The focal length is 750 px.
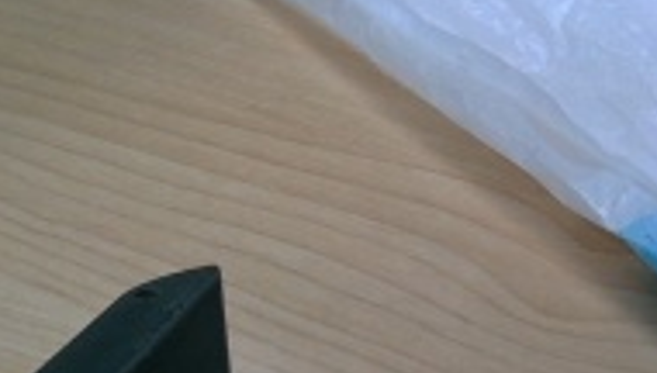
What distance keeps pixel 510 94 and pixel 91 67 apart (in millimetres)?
148

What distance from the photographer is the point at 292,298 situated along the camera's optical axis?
0.595 ft

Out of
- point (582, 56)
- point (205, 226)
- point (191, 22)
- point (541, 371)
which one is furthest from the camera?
point (191, 22)

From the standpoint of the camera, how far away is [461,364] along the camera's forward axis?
15.9cm

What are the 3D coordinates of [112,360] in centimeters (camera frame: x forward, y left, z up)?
(7.7, 2.1, -1.7)

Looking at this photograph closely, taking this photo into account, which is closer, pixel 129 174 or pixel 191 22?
pixel 129 174

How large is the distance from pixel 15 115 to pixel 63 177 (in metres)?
0.043

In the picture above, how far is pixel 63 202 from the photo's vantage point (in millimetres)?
223

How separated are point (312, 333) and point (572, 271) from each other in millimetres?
64

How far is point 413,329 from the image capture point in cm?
16.9

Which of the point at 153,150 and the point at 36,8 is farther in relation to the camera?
the point at 36,8

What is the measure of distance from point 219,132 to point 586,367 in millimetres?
136

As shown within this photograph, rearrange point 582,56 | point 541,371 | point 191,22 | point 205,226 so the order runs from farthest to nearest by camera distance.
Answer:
point 191,22 → point 582,56 → point 205,226 → point 541,371

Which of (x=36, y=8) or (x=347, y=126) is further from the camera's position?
(x=36, y=8)

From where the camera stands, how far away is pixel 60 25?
0.312m

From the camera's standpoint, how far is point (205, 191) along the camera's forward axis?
0.717 ft

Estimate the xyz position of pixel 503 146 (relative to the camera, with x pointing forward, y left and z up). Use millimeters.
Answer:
(205, -48, 11)

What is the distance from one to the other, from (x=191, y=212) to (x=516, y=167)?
0.296ft

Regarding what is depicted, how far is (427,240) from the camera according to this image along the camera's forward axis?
191 millimetres

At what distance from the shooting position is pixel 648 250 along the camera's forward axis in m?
0.157

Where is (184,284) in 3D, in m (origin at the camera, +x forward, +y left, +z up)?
(0.096, 0.017, -0.012)

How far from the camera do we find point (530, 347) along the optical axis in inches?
6.27

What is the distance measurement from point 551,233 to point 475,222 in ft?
0.065
